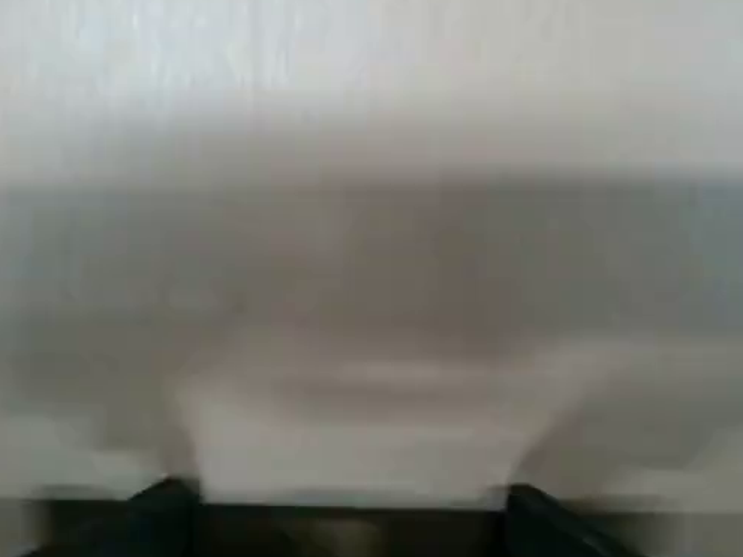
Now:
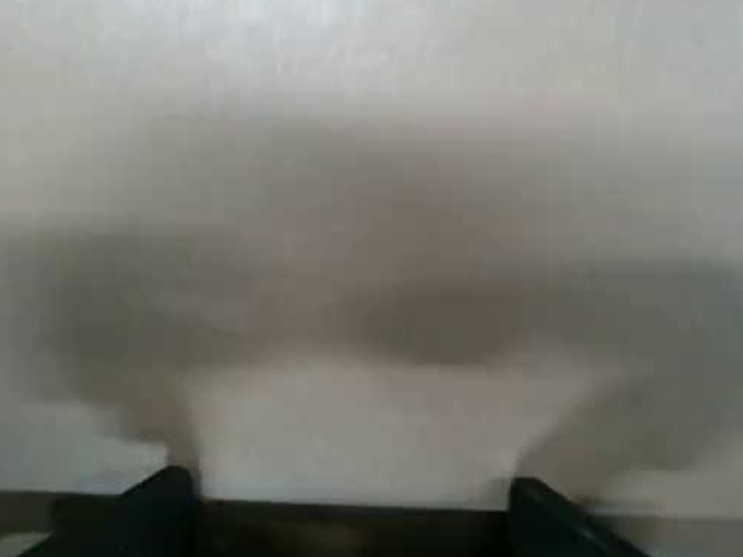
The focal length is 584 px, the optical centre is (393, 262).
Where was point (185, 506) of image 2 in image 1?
on the gripper
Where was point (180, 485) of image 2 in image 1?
on the gripper
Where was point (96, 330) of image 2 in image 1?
out of view
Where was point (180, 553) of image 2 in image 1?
on the gripper
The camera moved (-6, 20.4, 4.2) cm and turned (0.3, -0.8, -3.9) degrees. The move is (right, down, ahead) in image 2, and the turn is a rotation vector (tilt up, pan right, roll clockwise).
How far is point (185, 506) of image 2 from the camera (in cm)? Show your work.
In image 1: it moves with the camera, so can't triangulate
Depth ≈ 12.6 cm
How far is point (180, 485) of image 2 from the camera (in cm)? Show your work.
In image 1: it moves with the camera, so can't triangulate
Depth ≈ 12.5 cm
